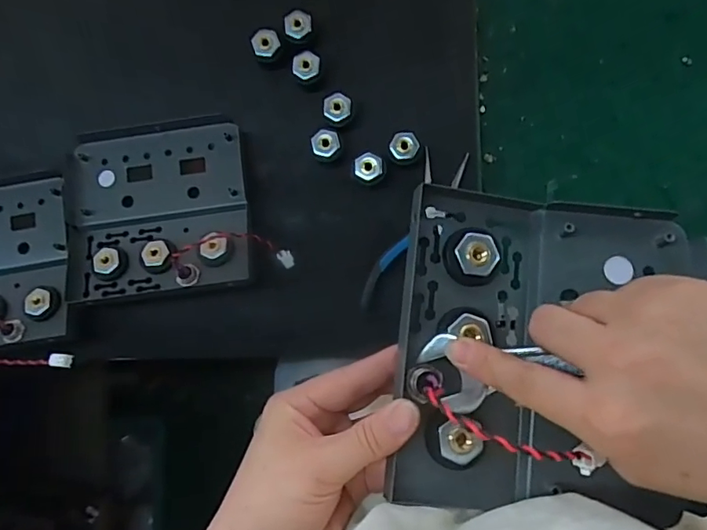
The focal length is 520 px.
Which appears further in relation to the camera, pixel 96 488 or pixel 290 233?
pixel 96 488

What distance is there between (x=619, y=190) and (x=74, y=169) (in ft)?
1.567

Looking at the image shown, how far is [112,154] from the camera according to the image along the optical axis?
46.6 cm

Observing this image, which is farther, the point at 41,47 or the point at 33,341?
the point at 41,47

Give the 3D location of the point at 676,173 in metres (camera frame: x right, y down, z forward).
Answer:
(0.283, -0.080, 0.460)

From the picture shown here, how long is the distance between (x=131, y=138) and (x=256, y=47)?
13.7 cm

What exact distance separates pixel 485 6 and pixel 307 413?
391 mm

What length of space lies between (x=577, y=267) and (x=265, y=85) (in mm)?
312

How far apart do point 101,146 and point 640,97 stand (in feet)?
1.573

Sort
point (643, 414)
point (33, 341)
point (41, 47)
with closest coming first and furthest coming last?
point (643, 414)
point (33, 341)
point (41, 47)

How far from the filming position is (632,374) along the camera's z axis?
182mm

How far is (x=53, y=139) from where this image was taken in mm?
462

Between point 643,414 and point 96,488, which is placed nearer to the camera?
point 643,414

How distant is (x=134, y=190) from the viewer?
1.515 ft

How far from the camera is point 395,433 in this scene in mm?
239

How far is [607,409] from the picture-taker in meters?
0.184

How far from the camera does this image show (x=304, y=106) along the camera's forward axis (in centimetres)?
46.3

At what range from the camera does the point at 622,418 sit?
0.181 metres

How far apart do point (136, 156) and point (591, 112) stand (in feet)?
1.322

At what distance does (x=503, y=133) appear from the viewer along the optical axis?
0.461 metres

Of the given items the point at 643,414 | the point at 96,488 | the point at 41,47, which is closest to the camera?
the point at 643,414

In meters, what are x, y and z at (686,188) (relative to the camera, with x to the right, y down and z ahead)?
(0.293, -0.067, 0.459)

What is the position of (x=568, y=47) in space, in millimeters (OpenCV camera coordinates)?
(189, -192, 461)
